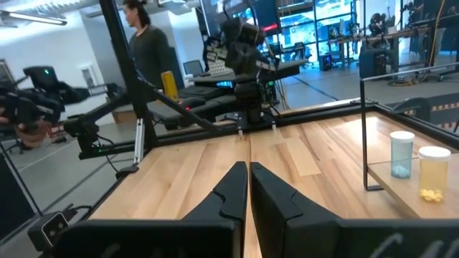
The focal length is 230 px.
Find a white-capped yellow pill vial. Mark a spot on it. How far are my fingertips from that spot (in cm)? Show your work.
Where the fingertips would meet: pixel (249, 170), depth ≈ 10.9 cm
White-capped yellow pill vial: pixel (434, 155), depth ≈ 25.0 cm
Forward = object depth - fingertip depth = 25.0 - 10.9 = 14.1 cm
Right of the fingertips ≈ 21.6 cm
Down from the fingertips ≈ 0.7 cm
Distance = sqrt(forward^2 + right^2 + down^2) = sqrt(14.1^2 + 21.6^2 + 0.7^2) = 25.8 cm
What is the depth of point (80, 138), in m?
0.776
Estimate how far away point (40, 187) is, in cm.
259.3
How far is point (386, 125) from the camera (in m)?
0.583
